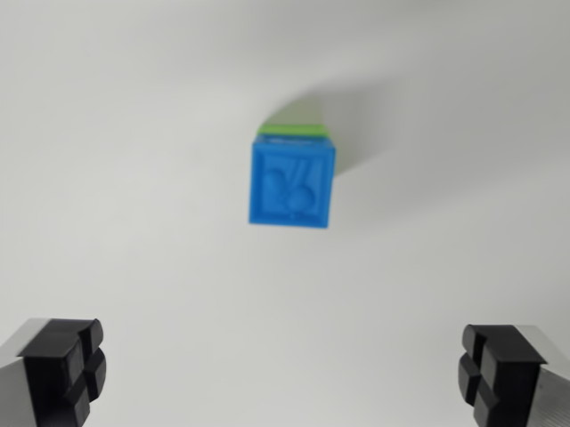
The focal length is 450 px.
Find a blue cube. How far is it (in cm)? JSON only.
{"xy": [294, 165], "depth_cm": 29.0}
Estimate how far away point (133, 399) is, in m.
0.467
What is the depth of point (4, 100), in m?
0.381
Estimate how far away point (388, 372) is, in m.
0.453
